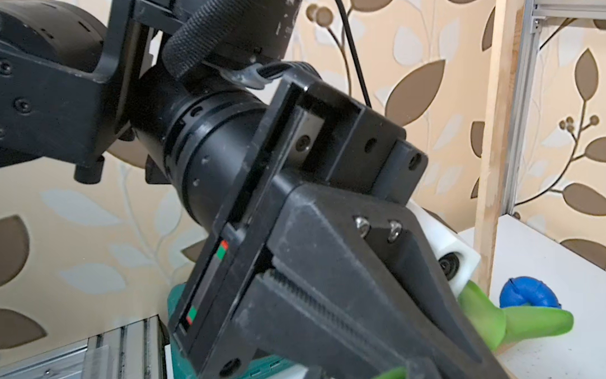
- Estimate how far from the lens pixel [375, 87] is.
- 24.6 in
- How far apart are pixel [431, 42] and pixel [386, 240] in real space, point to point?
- 23.6 in
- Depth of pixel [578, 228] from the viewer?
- 26.2 in
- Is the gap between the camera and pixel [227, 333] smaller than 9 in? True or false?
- True
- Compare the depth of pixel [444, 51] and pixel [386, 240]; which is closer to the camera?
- Pixel [386, 240]
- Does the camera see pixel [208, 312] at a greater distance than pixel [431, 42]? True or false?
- False
